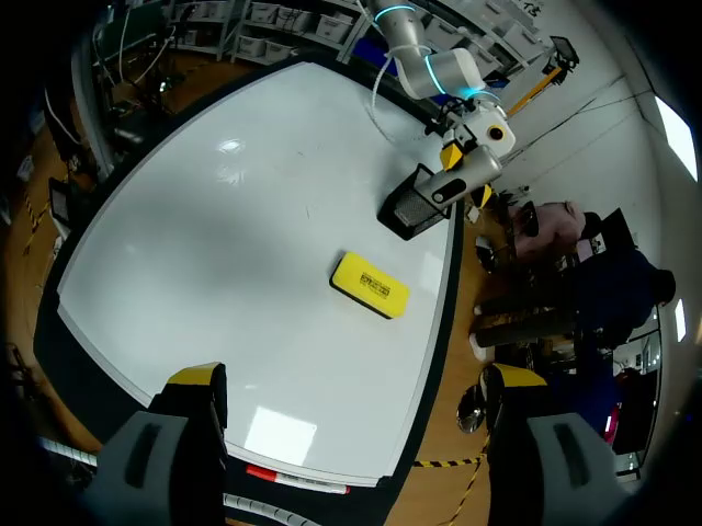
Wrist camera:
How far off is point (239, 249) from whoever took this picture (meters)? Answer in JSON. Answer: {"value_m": 0.271}
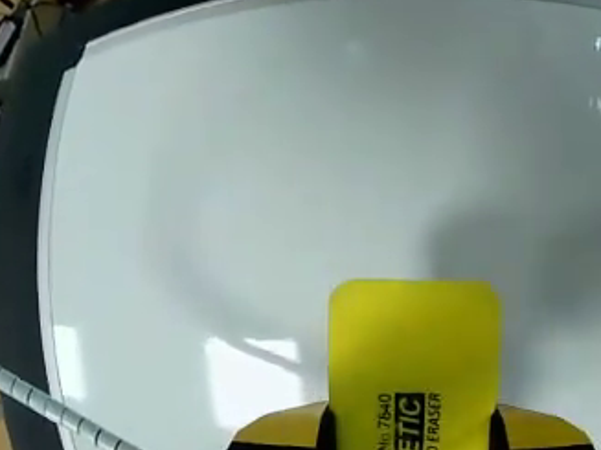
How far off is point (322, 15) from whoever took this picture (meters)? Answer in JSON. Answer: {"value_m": 0.215}
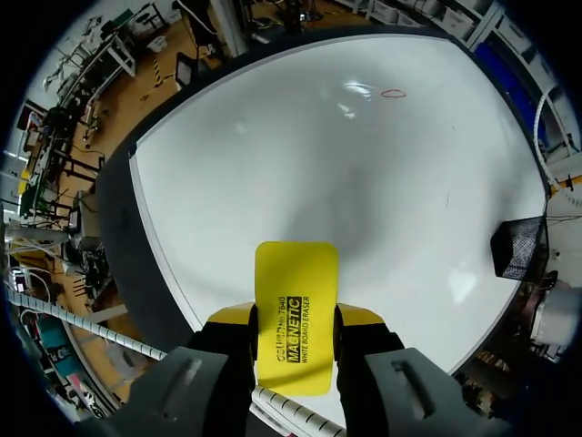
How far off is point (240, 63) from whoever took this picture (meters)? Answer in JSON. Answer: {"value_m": 0.214}
